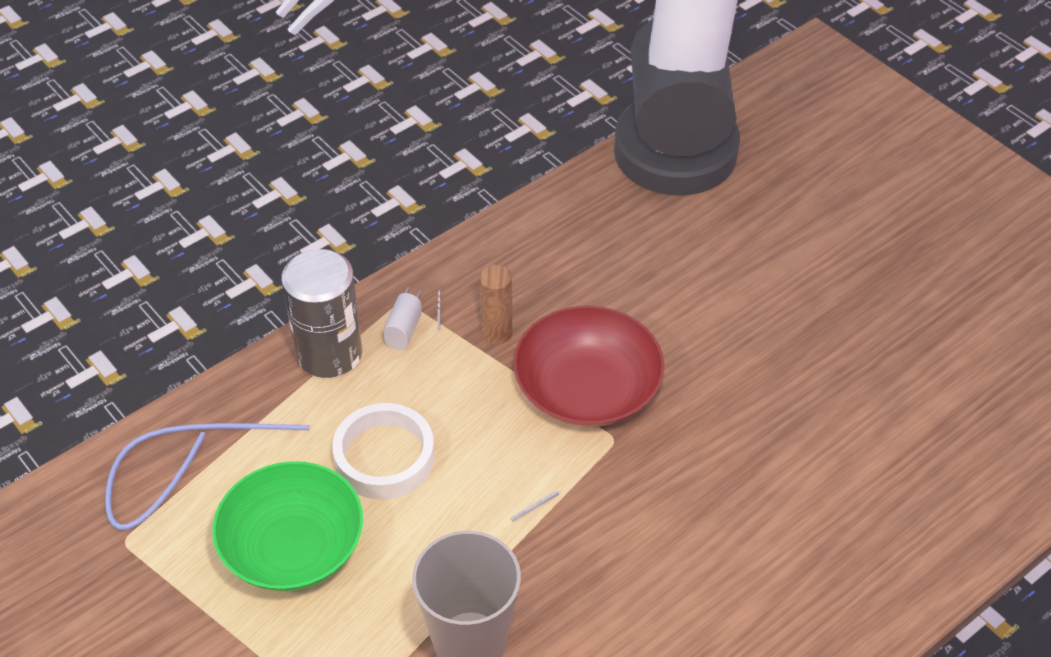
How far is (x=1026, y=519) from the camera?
142.7 cm

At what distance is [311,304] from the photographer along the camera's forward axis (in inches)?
56.72

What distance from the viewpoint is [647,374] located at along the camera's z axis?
151.2cm

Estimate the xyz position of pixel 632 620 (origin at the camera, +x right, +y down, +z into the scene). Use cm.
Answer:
(9.3, 25.4, 136.0)

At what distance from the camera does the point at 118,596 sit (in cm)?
137.6

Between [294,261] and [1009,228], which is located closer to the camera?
[294,261]

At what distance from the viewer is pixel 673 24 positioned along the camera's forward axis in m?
1.56

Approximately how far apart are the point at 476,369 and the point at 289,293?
20.7 cm

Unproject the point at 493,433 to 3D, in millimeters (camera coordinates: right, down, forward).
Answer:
(-30, 100, 1488)

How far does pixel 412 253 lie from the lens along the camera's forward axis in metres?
1.64

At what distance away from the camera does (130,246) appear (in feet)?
8.93

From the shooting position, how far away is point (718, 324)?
5.173 ft

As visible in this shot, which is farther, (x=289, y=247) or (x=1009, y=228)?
(x=289, y=247)

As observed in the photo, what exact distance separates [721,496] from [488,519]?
0.22 m

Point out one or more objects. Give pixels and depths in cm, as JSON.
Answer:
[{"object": "bowl", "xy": [589, 365], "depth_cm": 153.5}]

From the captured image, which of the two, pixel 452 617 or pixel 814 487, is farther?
pixel 814 487

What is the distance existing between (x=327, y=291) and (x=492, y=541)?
11.95 inches

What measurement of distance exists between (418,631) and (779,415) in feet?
1.35
